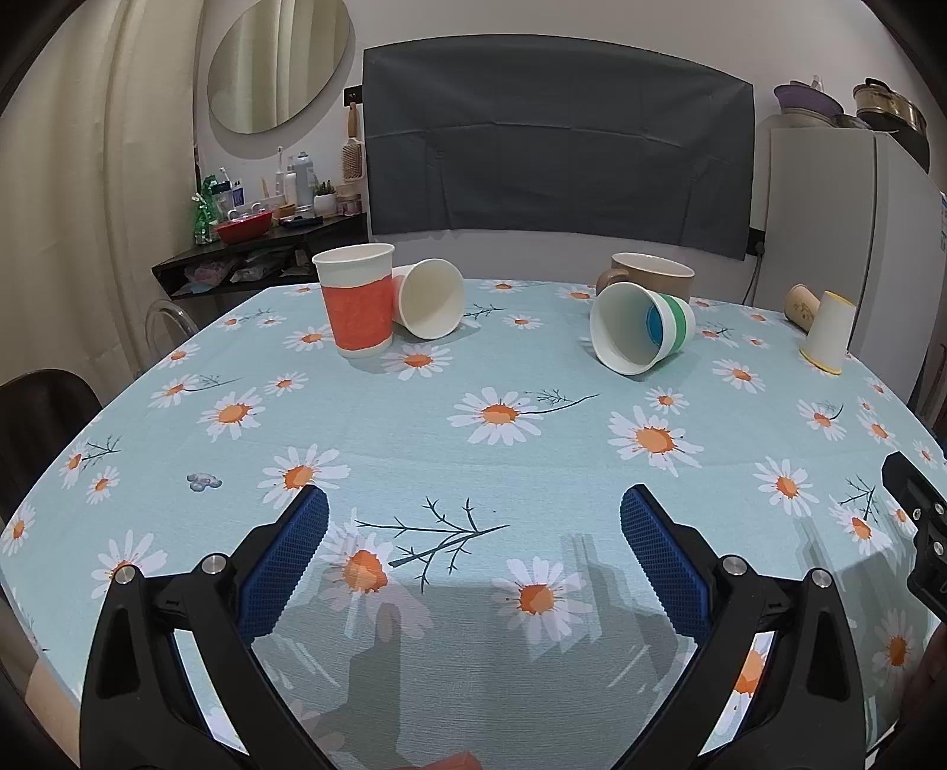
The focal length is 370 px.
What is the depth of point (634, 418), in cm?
23.1
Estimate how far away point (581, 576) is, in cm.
13.7
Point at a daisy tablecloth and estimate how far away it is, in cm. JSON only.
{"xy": [474, 427], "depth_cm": 22.8}
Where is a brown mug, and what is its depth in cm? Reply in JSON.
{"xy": [651, 276], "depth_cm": 32.0}
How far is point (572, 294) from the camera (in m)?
0.46
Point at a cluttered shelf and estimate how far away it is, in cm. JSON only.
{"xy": [255, 237], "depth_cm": 77.6}
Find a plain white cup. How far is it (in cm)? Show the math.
Position in the image: (431, 298)
Endpoints: (428, 259), (430, 340)
Apparent size = √((430 − 428)² + (340 − 259)²) = 81 px
True size ≈ 7.5 cm
Depth = focal length × true size ÷ apparent size = 370 × 7.5 ÷ 81 = 34.3 cm
